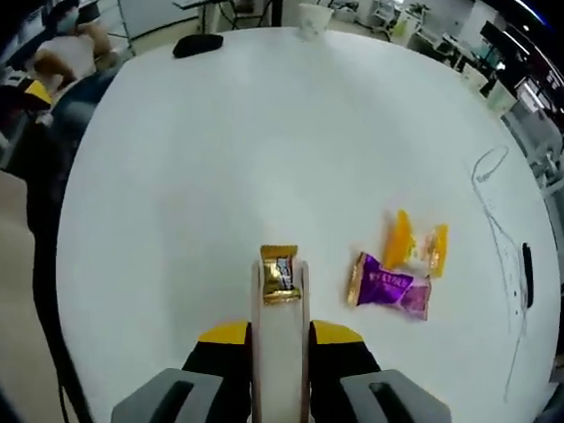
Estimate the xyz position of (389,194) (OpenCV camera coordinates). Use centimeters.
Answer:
(10.6, -1.8, 19.0)

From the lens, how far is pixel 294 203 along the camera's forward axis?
179 millimetres

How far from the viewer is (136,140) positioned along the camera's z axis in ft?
0.661

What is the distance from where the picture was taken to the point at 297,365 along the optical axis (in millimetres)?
127

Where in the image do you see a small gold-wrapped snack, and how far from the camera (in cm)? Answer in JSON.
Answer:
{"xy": [278, 276], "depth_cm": 14.1}

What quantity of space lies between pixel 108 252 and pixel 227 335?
0.516 ft

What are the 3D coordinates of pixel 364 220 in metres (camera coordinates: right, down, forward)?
(0.073, 0.008, 0.177)

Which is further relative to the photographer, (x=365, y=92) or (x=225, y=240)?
(x=365, y=92)

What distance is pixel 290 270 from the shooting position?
14.3cm

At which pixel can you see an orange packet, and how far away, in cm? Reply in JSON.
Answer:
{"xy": [416, 246], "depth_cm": 15.1}

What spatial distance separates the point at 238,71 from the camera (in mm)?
262

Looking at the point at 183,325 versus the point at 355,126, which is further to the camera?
the point at 355,126

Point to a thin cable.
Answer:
(495,164)

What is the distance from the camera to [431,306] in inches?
5.80

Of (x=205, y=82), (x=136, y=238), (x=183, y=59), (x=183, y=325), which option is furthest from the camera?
(x=183, y=59)

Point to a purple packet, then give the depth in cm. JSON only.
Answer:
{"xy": [390, 284], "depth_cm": 13.8}

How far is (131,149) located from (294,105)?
203 millimetres

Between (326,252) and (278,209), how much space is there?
5.3 cm

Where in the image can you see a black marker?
(529, 274)

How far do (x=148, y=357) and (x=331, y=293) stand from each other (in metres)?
0.162

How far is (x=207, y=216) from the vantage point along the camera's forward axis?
0.169 m

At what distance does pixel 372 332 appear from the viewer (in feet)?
0.455
